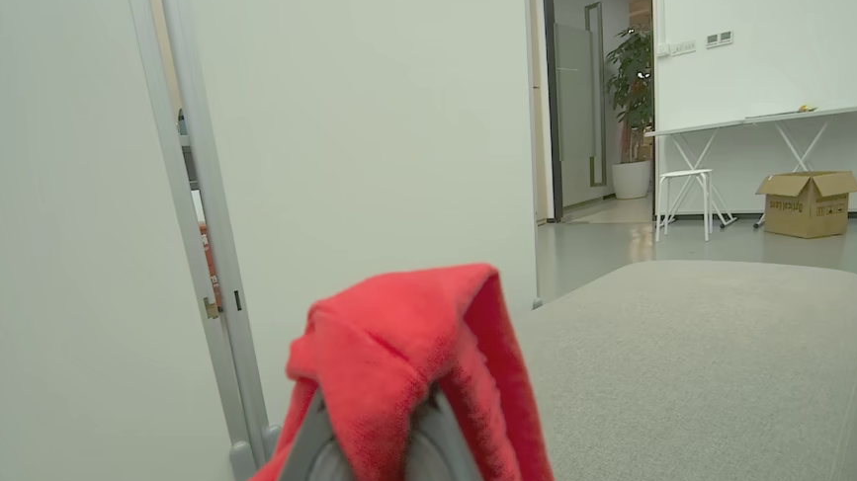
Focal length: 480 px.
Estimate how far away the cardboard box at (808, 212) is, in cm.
273.5
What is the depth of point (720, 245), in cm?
288.1
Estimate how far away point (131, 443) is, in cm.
73.1
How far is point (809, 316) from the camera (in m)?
0.740
